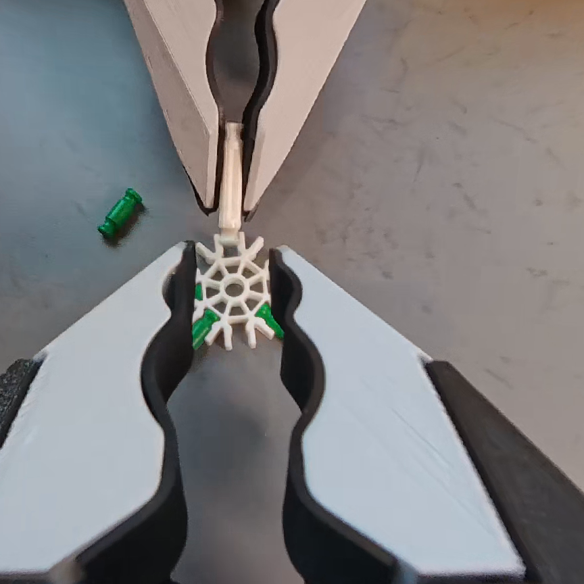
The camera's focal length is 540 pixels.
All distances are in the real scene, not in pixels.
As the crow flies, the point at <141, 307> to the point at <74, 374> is 2.2 cm.
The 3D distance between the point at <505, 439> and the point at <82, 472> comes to 6.1 cm.
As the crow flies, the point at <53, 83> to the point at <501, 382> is 18.4 cm.
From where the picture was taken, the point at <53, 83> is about 19.3 cm away.
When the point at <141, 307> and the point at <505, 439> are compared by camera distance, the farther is the point at <141, 307>.
